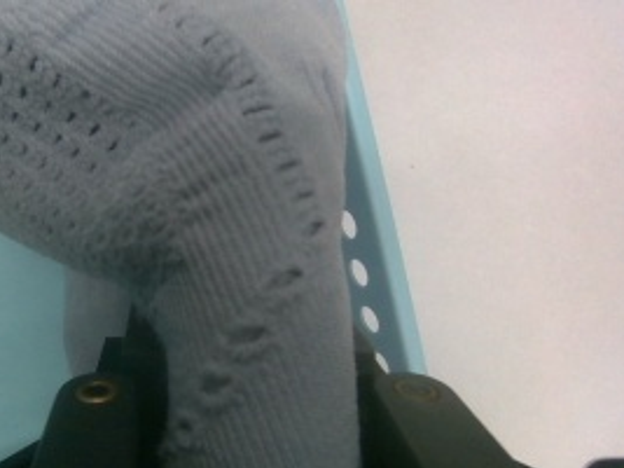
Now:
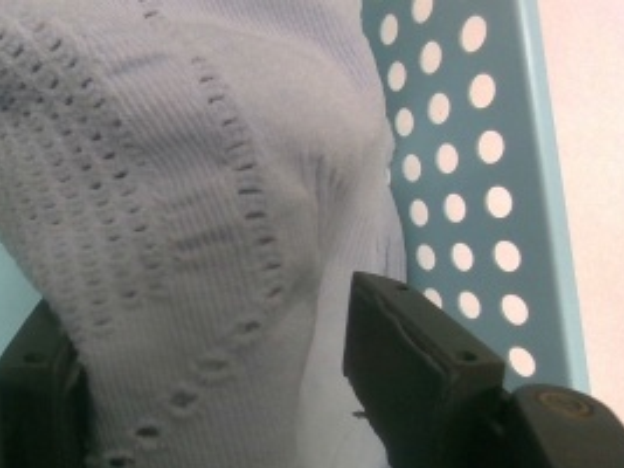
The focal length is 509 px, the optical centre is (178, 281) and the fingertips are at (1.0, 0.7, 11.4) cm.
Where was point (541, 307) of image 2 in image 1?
[385, 316]
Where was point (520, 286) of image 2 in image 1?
[369, 299]
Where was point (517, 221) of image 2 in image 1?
[360, 240]
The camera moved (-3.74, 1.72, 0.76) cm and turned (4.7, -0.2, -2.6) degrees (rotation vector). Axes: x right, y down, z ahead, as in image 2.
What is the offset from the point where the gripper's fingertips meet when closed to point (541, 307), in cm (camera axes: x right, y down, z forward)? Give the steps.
In image 1: (385, 316)
Lens distortion: small
With the camera's turn undone = (385, 316) rotated by (-4.7, 0.2, 2.6) degrees = (386, 368)
Disparity in x = 386 − 541 = -155 px
Pixels from centre = 386 − 178 = 208 px
Depth = (focal length × move right − pixels from centre × move ahead) / disparity = (509 × (-3.74) − 208 × 0.76) / (-155) = (-1903.66 − 158.08) / (-155) = -2061.74 / (-155) = 13.3 cm
Right of the camera = (x − centre x) × depth / focal length = (541 − 178) × 13.3 / 509 = 9.5 cm
Down from the camera = (y − centre y) × depth / focal length = (307 − 281) × 13.3 / 509 = 0.7 cm
Offset = (right, down, depth) − fingertips = (9.5, 0.7, 13.3) − (1.0, 0.7, 11.4) = (8.5, 0.0, 1.9) cm
Would closing now pinch that exact spot? no
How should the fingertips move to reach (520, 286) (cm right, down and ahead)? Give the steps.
In image 1: (369, 299)
Lens distortion: small
With the camera's turn undone = (369, 299) rotated by (-4.7, 0.2, 2.6) degrees = (370, 350)
Disparity in x = 370 − 520 = -150 px
Pixels from centre = 370 − 178 = 192 px
Depth = (focal length × move right − pixels from centre × move ahead) / disparity = (509 × (-3.74) − 192 × 0.76) / (-150) = (-1903.66 − 145.92) / (-150) = -2049.58 / (-150) = 13.7 cm
Right of the camera = (x − centre x) × depth / focal length = (520 − 178) × 13.7 / 509 = 9.2 cm
Down from the camera = (y − centre y) × depth / focal length = (286 − 281) × 13.7 / 509 = 0.1 cm
Offset = (right, down, depth) − fingertips = (9.2, 0.1, 13.7) − (1.0, 0.7, 11.4) = (8.2, -0.6, 2.3) cm
Would closing now pinch that exact spot? no
